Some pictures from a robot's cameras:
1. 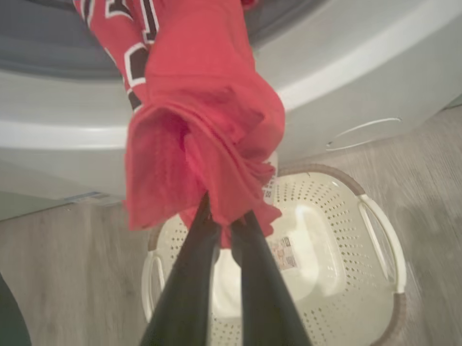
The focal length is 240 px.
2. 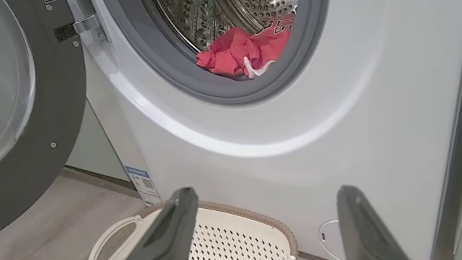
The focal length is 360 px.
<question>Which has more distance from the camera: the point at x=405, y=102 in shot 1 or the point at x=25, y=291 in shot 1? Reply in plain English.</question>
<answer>It would be the point at x=25, y=291 in shot 1.</answer>
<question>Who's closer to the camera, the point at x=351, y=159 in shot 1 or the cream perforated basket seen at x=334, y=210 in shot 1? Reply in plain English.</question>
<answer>Looks like the cream perforated basket seen at x=334, y=210 in shot 1.</answer>
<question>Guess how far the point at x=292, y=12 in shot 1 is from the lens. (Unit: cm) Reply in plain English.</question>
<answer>Around 16.3 cm.</answer>
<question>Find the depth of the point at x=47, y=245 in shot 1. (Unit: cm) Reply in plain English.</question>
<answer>Maybe 56.6 cm.</answer>
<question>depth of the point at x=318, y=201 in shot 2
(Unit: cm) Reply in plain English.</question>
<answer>Roughly 52.4 cm from the viewpoint.</answer>
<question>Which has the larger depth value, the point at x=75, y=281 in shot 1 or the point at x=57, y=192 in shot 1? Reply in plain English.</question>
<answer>The point at x=75, y=281 in shot 1 is the more distant one.</answer>
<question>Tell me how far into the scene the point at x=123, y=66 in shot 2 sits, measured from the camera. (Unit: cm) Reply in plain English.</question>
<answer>The point at x=123, y=66 in shot 2 sits about 63.0 cm away.</answer>
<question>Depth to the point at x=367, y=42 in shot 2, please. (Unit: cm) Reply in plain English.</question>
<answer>Looks like 37.6 cm.</answer>
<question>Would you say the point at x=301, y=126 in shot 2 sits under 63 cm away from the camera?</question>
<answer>Yes.</answer>
